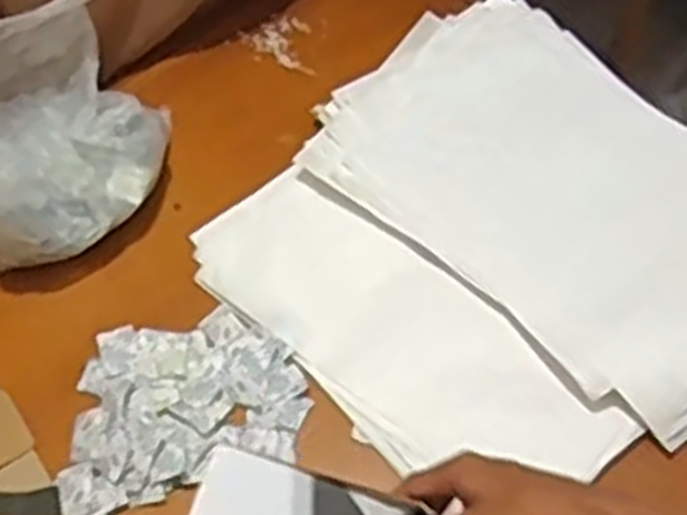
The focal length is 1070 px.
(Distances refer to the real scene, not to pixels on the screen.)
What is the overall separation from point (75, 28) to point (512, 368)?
1.530 ft

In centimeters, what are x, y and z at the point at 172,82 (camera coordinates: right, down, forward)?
(-16.3, -16.7, 101.5)

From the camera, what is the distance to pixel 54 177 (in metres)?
0.879

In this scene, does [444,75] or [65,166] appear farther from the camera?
[444,75]

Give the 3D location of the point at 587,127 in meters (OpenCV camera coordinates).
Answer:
(0.213, -0.114, 0.943)

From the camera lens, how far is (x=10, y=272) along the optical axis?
2.969 ft

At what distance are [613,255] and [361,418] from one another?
0.246m

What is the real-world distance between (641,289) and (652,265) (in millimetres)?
30

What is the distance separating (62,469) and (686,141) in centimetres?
57.9

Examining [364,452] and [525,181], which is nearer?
[364,452]

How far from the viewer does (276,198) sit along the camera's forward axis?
0.927 m

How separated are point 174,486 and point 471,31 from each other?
498 mm

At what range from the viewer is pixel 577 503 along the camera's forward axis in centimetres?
56.4

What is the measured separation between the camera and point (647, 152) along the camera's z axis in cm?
92.4

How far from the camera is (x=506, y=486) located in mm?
594

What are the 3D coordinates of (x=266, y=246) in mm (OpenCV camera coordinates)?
(-65, -9, 902)

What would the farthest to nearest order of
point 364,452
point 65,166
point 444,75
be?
point 444,75 → point 65,166 → point 364,452

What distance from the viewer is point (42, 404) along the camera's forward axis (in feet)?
2.750

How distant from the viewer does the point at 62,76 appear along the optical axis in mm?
924

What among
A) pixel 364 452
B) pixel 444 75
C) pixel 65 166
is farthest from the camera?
pixel 444 75

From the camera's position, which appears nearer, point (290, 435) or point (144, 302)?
point (290, 435)

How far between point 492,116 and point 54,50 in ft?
1.274

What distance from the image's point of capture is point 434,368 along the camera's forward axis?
82.8 centimetres
